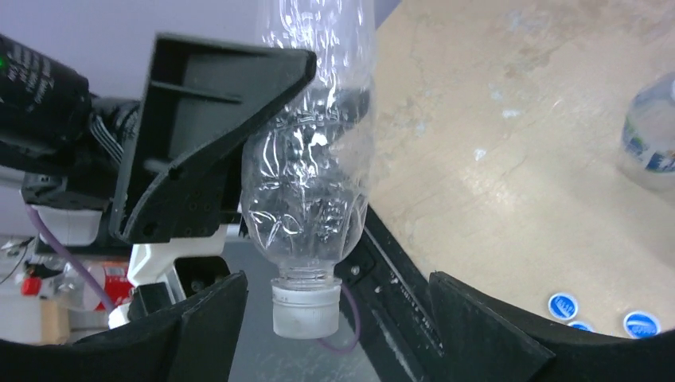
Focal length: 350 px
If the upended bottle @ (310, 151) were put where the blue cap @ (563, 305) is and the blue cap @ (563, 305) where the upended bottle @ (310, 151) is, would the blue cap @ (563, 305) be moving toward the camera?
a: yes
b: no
a
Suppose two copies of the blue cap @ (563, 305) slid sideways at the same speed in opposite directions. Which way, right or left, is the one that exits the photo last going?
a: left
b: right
a
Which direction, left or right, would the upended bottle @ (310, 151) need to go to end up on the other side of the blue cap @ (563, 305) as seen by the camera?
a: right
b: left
a
